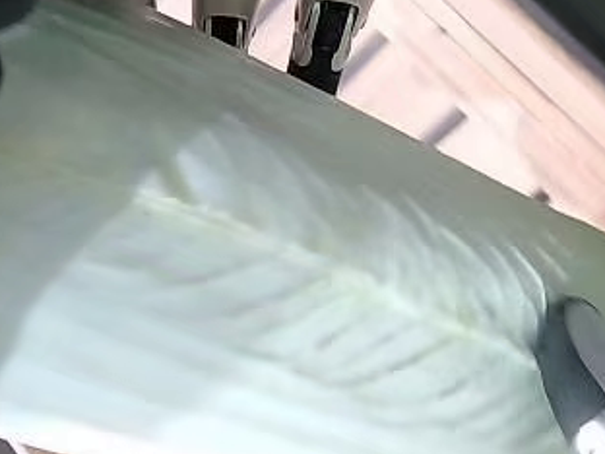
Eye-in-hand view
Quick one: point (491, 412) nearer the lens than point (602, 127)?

yes

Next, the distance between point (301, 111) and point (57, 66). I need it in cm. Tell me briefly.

Point (57, 66) lies at a distance from point (301, 111) of about 5.1cm.

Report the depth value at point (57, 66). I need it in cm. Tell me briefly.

In camera coordinates, point (57, 66) has a depth of 9.1cm.

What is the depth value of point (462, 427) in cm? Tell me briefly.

The distance from the camera to point (462, 427) is 12.8cm.

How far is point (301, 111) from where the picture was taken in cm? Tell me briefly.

Relative to the camera, point (301, 111) sits at a depth of 12.5cm.

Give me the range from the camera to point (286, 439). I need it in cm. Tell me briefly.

The range from the camera to point (286, 439) is 10.6cm.

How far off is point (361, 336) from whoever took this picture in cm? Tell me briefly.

Point (361, 336) is at a depth of 11.0cm.

